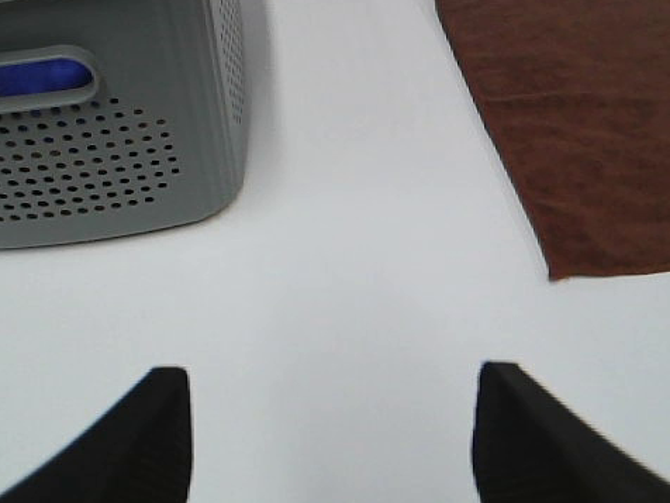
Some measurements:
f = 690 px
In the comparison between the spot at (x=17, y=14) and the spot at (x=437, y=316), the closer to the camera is the spot at (x=17, y=14).
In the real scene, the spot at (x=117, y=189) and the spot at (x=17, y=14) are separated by 13 cm, point to point.
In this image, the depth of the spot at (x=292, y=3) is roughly 64 cm.
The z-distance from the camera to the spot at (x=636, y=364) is 40 cm.
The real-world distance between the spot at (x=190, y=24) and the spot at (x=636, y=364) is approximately 31 cm.
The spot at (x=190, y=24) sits 35 cm from the camera.
